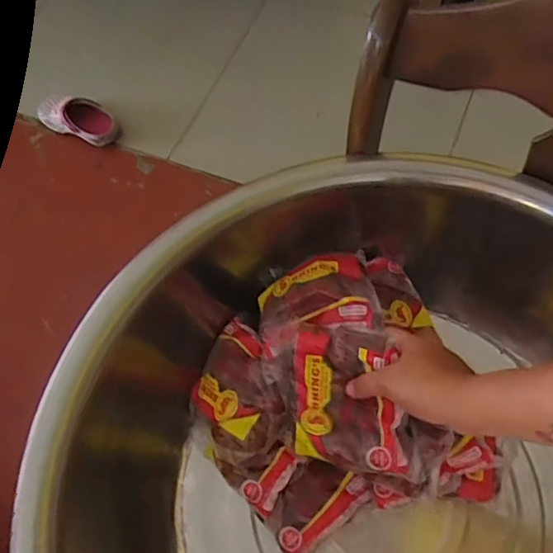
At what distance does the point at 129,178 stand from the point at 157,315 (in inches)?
27.84

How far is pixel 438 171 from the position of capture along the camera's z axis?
1.826ft

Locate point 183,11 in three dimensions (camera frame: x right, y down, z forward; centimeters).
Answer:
(-22.4, -64.1, 133.7)

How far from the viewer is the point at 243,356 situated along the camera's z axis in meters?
0.561

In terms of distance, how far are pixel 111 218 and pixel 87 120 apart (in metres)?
0.237

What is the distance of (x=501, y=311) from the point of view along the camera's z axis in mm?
606

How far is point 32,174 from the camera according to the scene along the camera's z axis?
1.324 metres

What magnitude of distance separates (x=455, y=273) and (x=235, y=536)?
362mm

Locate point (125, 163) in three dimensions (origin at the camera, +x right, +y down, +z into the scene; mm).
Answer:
(-343, -259, 1262)

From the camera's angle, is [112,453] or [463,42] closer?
[463,42]

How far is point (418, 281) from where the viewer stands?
63.1 cm

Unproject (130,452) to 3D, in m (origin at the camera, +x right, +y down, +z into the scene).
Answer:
(-0.169, 0.205, 0.643)

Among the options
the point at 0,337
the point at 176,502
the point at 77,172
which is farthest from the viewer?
the point at 77,172

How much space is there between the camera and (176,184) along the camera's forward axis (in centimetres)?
120.3

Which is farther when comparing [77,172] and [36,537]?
[77,172]

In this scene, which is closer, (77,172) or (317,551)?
(317,551)

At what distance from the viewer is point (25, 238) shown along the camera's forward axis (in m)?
1.270

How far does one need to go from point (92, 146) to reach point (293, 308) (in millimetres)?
917

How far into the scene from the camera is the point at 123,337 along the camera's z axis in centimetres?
63.0

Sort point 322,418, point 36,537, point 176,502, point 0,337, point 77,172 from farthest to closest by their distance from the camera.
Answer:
point 77,172, point 0,337, point 176,502, point 322,418, point 36,537

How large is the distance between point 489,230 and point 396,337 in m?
0.159

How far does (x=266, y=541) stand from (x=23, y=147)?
1.151 meters

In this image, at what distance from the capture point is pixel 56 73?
4.519ft
